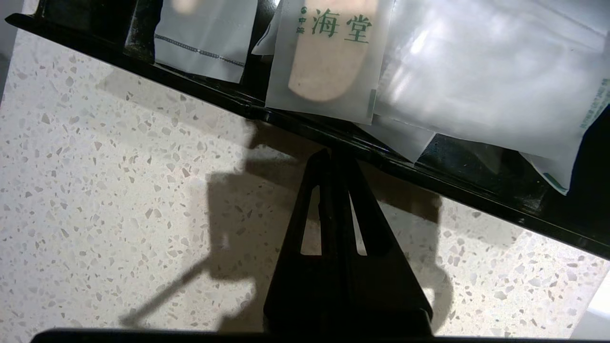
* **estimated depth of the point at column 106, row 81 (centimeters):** 15.7
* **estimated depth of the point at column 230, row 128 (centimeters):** 15.4
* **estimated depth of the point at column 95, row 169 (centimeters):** 16.4
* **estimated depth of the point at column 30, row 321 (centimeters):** 18.1
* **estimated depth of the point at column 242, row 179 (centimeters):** 15.7
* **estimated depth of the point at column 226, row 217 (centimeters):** 16.0
